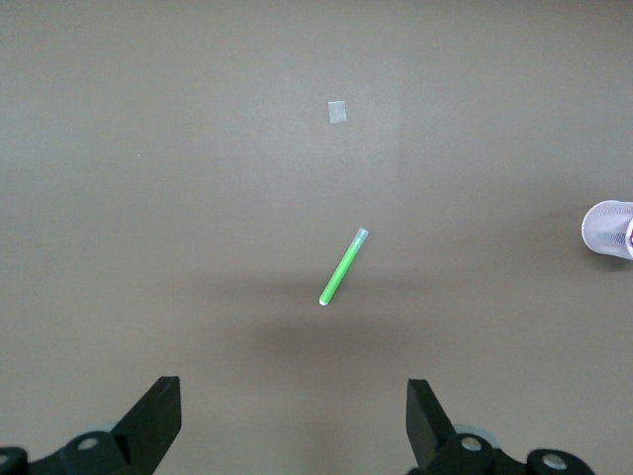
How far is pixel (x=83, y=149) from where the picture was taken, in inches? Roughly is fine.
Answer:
22 inches
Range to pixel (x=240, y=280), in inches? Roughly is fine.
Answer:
23 inches
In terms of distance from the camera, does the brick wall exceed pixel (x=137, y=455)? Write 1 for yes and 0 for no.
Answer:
not found
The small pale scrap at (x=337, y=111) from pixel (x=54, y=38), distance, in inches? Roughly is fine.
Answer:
17 inches
